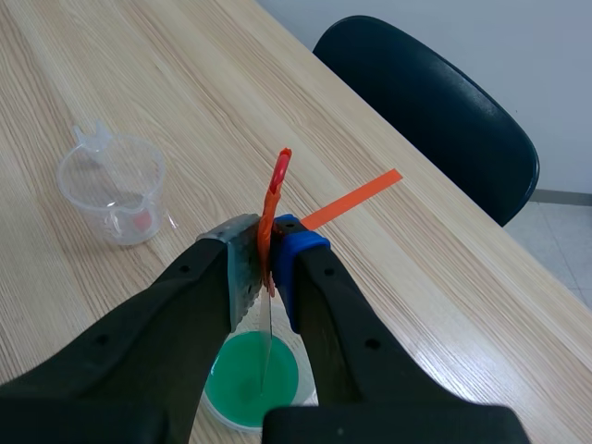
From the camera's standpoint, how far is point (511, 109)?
1151mm

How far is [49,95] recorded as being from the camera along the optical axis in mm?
480

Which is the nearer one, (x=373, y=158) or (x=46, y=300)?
(x=46, y=300)

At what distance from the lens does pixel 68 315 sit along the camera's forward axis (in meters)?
0.341

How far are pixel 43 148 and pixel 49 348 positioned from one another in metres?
0.247

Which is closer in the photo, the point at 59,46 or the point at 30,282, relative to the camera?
the point at 30,282

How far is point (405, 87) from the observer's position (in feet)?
1.911

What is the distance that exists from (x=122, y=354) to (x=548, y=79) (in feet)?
4.377

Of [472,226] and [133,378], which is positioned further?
[472,226]

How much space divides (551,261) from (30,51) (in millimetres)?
1783

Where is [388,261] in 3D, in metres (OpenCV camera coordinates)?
(0.106, 0.050, 0.438)

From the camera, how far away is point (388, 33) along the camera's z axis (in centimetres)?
58.8

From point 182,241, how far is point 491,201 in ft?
1.406

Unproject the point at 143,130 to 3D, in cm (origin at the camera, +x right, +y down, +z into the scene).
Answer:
(-20.9, -11.9, 47.8)

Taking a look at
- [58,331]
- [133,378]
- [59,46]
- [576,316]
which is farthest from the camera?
[59,46]

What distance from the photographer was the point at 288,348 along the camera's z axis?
1.100 ft

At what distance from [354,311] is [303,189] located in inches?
15.91

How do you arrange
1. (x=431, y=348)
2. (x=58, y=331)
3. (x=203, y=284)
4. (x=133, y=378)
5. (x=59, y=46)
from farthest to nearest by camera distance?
(x=59, y=46)
(x=431, y=348)
(x=58, y=331)
(x=203, y=284)
(x=133, y=378)

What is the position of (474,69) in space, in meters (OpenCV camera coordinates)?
(0.491, -0.428, 1.018)

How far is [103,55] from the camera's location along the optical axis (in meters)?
0.541

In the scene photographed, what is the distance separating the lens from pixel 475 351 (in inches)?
15.60

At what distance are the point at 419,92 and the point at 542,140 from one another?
98.0 centimetres

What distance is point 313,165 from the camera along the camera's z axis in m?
0.499
